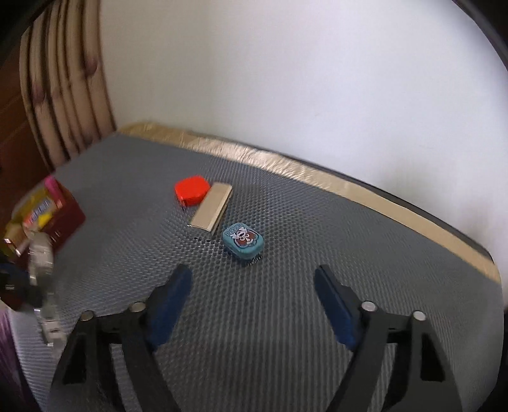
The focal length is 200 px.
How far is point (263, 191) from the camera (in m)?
0.27
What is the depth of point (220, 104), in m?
0.36
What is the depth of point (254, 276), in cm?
18.1
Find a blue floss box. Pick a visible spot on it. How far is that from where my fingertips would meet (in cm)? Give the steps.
Where the fingertips would meet: pixel (254, 270), depth ≈ 12.9 cm
Blue floss box: pixel (244, 242), depth ≈ 18.4 cm
Ahead = object depth − fingertip depth = 18.4 − 12.9 = 5.5 cm
Right of the fingertips ≈ -0.9 cm
Down from the fingertips ≈ -1.2 cm
Distance = √(ahead² + right² + down²) = √(5.5² + (-0.9)² + (-1.2)²) = 5.7 cm
